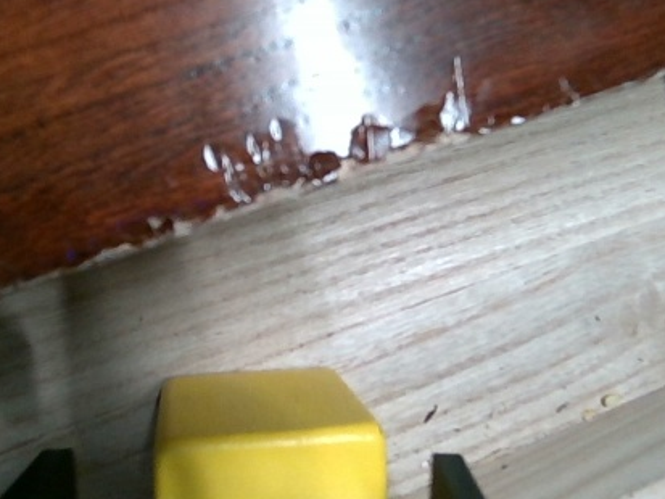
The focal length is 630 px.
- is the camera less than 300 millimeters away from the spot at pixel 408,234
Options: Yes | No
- Yes
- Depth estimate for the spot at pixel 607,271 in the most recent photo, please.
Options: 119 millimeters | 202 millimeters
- 202 millimeters
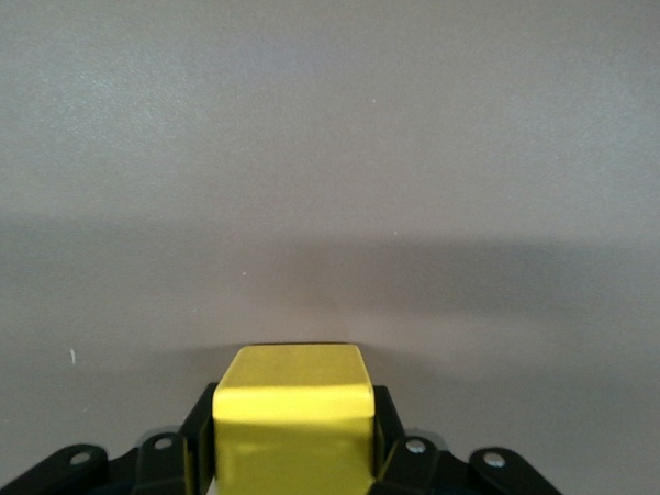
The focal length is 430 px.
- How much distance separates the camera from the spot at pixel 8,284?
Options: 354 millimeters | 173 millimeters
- 173 millimeters
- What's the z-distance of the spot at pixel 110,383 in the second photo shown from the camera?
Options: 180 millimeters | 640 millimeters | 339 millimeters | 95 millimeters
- 180 millimeters
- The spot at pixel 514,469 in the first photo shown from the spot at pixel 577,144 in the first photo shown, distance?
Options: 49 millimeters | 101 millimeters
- 101 millimeters
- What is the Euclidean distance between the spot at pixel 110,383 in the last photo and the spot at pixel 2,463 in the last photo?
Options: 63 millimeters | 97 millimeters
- 63 millimeters
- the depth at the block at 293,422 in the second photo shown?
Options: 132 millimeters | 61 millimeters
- 132 millimeters
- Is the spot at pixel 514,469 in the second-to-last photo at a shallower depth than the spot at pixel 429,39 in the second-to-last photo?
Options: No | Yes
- No
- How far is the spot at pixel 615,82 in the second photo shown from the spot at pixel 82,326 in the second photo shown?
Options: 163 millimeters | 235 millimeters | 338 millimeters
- 235 millimeters
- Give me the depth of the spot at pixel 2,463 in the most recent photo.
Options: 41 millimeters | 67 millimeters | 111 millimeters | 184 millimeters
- 184 millimeters
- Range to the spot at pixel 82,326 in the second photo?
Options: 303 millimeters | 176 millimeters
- 176 millimeters
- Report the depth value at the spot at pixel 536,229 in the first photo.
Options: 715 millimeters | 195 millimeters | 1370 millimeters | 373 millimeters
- 195 millimeters
